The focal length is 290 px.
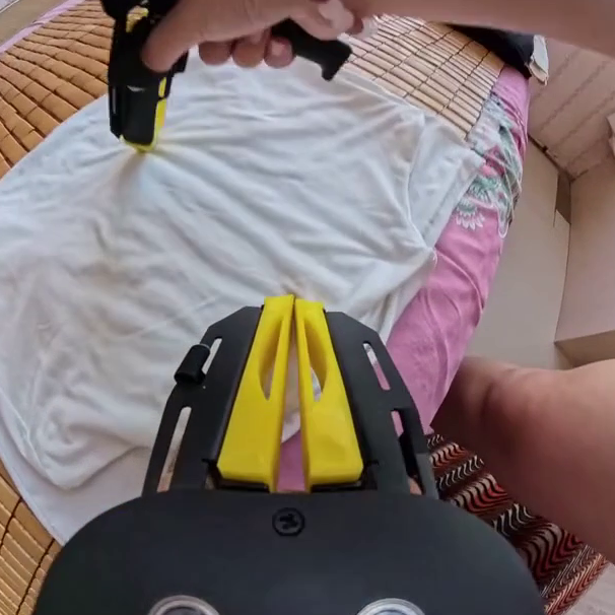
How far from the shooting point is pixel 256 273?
171 millimetres

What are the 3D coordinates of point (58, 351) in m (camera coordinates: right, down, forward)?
(-0.157, 0.029, 0.138)

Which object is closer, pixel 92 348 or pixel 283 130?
pixel 92 348

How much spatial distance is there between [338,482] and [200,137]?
0.232 metres

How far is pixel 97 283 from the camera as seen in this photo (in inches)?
6.02

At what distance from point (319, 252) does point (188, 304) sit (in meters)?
0.087

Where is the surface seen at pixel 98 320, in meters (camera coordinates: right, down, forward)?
(-0.128, 0.009, 0.148)

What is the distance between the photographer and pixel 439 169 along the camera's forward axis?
21.8 centimetres

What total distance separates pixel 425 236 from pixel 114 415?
0.239m

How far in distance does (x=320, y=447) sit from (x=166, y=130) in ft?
0.796

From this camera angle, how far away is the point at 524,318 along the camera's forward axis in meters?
0.821

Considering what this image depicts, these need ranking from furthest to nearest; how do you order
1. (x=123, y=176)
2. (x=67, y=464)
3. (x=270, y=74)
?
(x=270, y=74) → (x=123, y=176) → (x=67, y=464)

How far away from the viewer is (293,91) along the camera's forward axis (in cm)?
21.2

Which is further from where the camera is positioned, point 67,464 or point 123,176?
point 123,176

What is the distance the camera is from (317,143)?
0.201 m

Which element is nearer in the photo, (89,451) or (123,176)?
(89,451)

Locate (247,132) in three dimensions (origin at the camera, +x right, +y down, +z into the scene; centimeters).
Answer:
(-4.6, -13.6, 19.5)

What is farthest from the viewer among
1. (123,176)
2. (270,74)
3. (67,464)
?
(270,74)

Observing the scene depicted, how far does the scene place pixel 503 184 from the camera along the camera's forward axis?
24.4 cm

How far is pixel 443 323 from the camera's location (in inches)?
7.47

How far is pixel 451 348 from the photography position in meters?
0.192

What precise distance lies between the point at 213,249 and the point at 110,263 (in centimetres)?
7.0

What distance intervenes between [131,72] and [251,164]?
0.103 metres
